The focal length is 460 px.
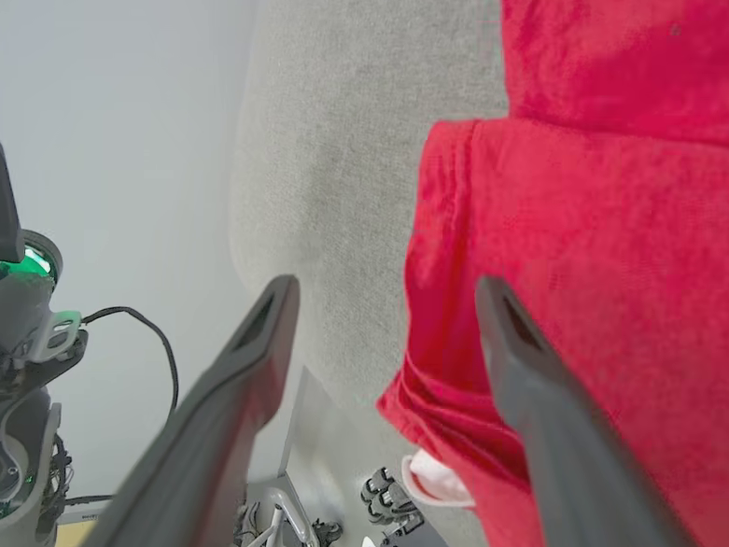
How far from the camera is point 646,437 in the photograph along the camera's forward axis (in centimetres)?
12.2

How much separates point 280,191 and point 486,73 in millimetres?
212

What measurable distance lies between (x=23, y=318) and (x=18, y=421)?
0.05 m

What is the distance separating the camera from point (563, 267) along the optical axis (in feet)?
0.45

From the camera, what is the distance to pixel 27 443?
8.27 inches

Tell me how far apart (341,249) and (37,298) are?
15.5 centimetres

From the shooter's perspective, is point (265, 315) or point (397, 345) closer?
point (265, 315)

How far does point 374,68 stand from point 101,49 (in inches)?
20.19

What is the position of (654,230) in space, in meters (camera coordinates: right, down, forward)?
(0.078, -0.012, 0.119)

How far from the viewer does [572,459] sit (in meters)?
0.07

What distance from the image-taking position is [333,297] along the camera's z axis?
28.7 centimetres

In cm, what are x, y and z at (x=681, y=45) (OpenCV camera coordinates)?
(7.8, -5.6, 10.5)

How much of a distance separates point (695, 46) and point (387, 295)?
0.16 m

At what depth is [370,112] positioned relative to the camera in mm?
249

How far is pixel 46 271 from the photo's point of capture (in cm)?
24.4

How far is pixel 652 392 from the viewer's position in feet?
0.40

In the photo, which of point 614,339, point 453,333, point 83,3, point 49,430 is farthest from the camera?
point 83,3

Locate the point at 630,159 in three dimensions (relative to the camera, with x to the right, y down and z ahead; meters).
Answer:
(0.073, -0.031, 0.121)

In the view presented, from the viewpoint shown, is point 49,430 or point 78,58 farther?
point 78,58

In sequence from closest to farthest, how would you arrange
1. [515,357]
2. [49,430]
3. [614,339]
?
[515,357]
[614,339]
[49,430]

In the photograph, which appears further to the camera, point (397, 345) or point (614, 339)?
point (397, 345)

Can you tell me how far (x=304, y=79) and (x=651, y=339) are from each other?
0.29 meters

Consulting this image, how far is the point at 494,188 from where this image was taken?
5.92 inches
